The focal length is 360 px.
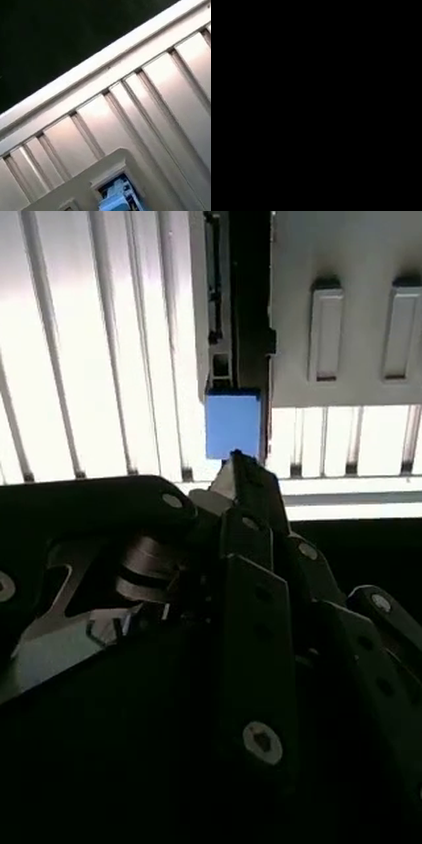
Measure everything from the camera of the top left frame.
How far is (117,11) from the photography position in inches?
44.07

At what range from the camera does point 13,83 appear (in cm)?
112.9

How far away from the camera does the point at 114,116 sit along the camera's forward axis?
36.3cm

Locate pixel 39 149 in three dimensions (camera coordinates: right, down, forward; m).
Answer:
(-0.065, 0.043, 0.361)

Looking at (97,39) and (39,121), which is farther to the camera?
(97,39)

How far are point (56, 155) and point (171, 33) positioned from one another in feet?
0.553

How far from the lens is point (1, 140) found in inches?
14.41

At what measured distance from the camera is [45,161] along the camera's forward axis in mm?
360

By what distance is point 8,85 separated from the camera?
1.130 metres

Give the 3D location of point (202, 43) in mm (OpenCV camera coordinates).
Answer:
(98, -63, 366)

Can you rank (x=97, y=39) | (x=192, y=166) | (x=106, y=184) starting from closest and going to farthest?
(x=106, y=184) → (x=192, y=166) → (x=97, y=39)

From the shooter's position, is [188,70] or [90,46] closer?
[188,70]

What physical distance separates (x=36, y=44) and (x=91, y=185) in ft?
2.820

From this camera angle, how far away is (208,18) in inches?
14.48

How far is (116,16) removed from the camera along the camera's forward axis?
1118 millimetres

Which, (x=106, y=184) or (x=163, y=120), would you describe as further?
(x=163, y=120)

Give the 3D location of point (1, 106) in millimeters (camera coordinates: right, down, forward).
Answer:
(-319, 2, 1127)

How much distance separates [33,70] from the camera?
3.697 ft

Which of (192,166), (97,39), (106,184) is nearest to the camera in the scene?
(106,184)

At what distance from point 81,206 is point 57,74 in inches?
31.72

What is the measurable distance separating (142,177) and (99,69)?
0.115 metres

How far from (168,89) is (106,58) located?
70 mm

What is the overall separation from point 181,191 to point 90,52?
2.652 feet
